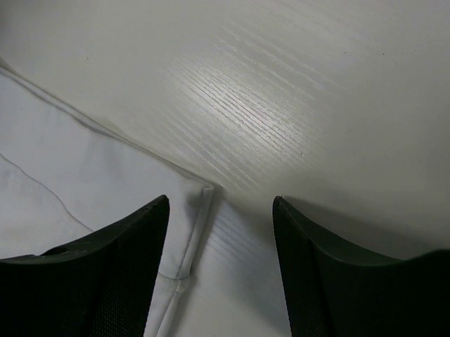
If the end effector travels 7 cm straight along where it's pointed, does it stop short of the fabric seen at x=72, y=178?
No.
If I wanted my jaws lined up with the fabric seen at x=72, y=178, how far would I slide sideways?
11.9 cm left.
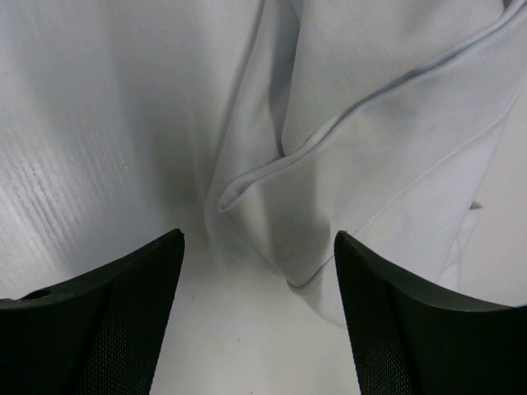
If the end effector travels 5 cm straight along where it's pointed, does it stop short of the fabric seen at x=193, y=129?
No.
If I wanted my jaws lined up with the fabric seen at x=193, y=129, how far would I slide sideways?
2.9 cm left.
